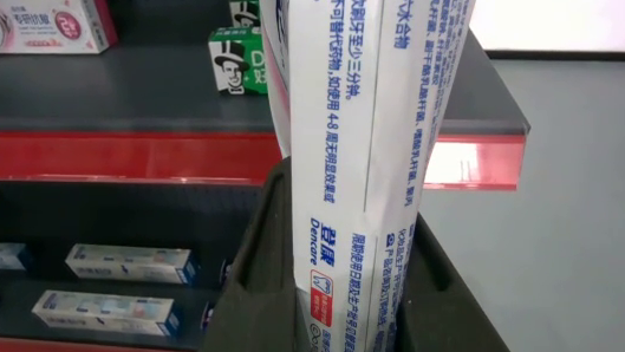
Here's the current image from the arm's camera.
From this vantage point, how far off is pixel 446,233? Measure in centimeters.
~128.2 cm
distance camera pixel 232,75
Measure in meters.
~0.329 m
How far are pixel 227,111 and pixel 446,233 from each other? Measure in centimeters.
~112.0 cm
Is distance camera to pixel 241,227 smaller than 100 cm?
Yes
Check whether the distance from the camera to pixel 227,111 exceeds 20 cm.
Yes
